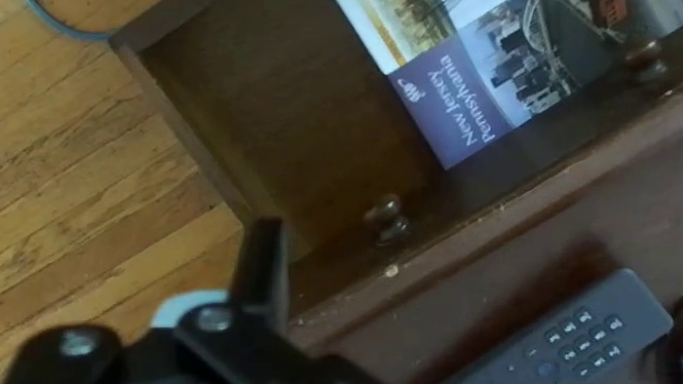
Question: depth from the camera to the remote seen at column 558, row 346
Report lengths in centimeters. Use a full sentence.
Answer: In this image, the depth of the remote seen at column 558, row 346 is roughly 39.9 cm.

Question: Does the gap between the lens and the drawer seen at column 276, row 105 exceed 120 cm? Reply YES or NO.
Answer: NO

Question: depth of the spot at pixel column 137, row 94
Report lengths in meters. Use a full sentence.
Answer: The range from the camera to the spot at pixel column 137, row 94 is 1.035 m.

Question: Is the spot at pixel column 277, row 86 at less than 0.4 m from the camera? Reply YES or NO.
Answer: NO

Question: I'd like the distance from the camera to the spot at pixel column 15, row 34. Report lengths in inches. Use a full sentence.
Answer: The camera is separated from the spot at pixel column 15, row 34 by 39.7 in.

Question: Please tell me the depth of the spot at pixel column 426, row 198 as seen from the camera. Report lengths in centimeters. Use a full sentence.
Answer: From the viewpoint of this photo, the spot at pixel column 426, row 198 is 52.0 cm away.

